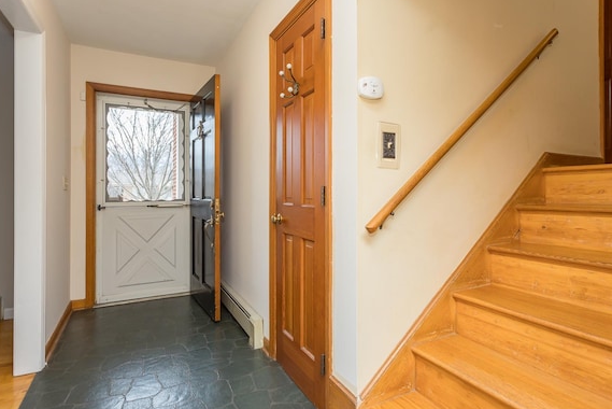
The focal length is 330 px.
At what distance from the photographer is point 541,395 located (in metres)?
1.17

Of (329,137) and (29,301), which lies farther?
(29,301)

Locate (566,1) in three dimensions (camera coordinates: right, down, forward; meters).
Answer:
(1.71, -1.33, 2.15)

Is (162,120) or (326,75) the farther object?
(162,120)

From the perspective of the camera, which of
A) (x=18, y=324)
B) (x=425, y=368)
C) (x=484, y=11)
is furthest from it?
(x=18, y=324)

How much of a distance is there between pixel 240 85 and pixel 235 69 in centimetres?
27

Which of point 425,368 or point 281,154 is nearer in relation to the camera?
point 425,368

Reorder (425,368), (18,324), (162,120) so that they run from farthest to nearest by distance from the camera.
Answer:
(162,120), (18,324), (425,368)

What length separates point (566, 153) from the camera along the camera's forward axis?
7.21 ft

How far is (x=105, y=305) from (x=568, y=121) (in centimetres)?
426

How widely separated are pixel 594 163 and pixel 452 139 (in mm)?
1560

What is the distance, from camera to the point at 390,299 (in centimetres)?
153

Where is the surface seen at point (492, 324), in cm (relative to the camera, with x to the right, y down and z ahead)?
(85, 54, 151)

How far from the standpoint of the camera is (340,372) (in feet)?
5.14

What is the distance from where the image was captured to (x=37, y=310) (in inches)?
85.5

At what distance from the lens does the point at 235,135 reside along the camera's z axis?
3064 millimetres

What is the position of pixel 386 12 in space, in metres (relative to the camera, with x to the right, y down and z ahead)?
(0.36, -0.86, 1.48)

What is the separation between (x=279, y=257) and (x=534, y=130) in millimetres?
1782

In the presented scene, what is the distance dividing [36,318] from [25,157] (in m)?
1.02

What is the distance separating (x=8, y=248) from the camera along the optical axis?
3.12 meters

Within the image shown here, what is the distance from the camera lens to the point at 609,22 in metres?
2.63

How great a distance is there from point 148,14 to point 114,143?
1460 mm

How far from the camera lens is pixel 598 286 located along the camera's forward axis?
139 centimetres
